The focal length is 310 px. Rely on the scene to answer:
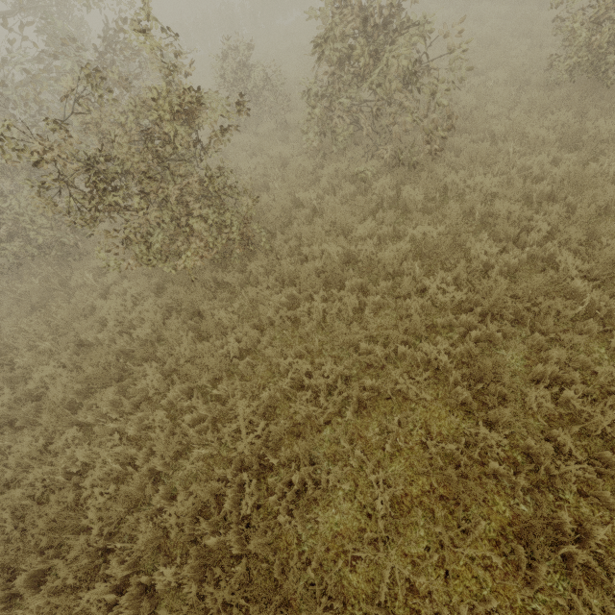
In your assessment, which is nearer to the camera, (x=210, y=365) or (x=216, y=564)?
(x=216, y=564)

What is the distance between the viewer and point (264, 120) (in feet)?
34.6

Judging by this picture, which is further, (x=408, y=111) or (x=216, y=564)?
(x=408, y=111)

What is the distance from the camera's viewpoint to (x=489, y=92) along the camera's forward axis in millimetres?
7980

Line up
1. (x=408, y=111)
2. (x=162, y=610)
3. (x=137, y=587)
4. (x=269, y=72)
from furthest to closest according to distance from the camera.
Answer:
(x=269, y=72)
(x=408, y=111)
(x=137, y=587)
(x=162, y=610)

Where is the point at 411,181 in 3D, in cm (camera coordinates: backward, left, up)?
(-730, -247, 300)

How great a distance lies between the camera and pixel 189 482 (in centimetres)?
470

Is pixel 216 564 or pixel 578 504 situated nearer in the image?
pixel 578 504

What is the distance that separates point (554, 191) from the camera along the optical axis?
19.7 ft

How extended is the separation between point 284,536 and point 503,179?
25.4 feet

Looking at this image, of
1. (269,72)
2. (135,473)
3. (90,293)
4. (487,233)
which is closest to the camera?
(135,473)

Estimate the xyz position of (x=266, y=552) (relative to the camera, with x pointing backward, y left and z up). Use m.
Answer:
(-3.77, 0.50, -2.99)

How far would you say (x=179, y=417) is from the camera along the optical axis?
5.32 m

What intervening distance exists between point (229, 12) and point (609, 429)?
25231mm

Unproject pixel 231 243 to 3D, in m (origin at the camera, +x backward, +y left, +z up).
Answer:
(-7.82, 1.94, 1.63)

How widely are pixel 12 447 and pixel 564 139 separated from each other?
12.5 meters

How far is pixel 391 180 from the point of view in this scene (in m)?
7.35

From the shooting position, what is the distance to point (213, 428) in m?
5.12

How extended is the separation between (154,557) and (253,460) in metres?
1.81

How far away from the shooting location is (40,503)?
5.08 meters

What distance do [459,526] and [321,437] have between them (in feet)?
6.51

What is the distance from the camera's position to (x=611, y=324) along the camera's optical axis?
15.0 feet

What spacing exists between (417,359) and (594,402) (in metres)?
2.25
